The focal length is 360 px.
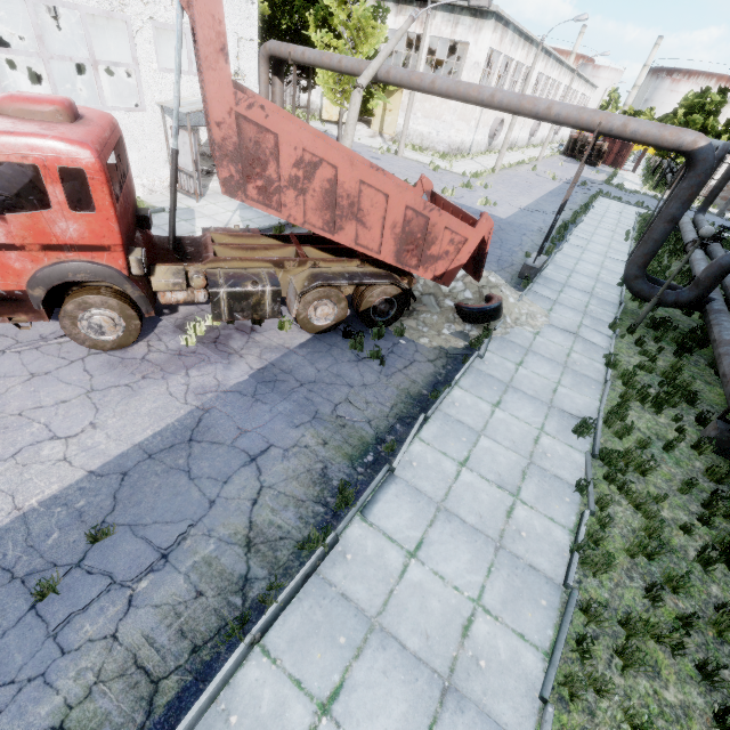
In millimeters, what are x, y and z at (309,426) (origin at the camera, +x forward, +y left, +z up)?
(6738, 1021, -1127)

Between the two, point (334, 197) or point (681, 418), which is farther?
point (681, 418)

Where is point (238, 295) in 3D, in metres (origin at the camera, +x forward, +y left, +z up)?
(7.27, 2.51, 1.38)

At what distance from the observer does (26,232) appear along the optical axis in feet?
18.1

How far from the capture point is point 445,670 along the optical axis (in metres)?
4.28

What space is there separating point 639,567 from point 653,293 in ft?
32.3

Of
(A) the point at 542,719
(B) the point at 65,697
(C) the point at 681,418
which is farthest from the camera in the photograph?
(C) the point at 681,418

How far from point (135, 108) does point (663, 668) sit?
18976mm

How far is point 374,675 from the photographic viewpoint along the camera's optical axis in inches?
163

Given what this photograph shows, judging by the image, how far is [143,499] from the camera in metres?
5.21

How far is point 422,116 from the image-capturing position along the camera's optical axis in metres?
33.3

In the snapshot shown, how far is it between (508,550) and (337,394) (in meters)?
4.04

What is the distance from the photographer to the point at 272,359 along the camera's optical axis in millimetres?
7977

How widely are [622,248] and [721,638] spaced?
2006 centimetres

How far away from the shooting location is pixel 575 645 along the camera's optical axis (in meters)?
4.71

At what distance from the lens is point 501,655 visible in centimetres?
449

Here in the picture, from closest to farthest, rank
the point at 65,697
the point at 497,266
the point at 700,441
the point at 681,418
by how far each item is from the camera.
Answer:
the point at 65,697 < the point at 700,441 < the point at 681,418 < the point at 497,266

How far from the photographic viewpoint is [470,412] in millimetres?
7758

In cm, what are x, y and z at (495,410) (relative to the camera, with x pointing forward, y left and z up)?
(795, -284, -98)

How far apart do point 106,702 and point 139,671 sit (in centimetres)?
32

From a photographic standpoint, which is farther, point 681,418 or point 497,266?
point 497,266

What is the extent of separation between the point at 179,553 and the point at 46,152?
5.78 metres

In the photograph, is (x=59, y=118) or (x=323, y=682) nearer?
(x=323, y=682)
